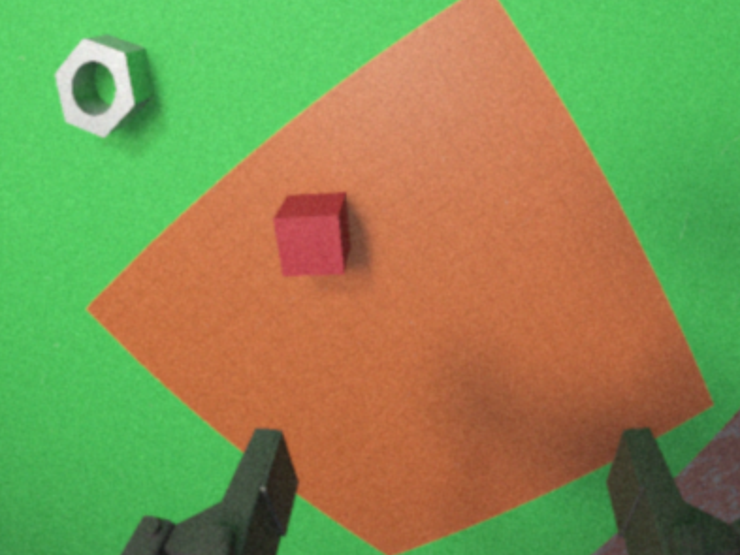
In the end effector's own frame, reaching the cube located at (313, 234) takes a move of 5.7 cm left, 0.5 cm up and 10.9 cm forward.
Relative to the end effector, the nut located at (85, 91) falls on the left.
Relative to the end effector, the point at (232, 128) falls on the left.
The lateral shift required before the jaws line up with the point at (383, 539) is 4.9 cm left.
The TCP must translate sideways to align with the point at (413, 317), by 1.9 cm left.
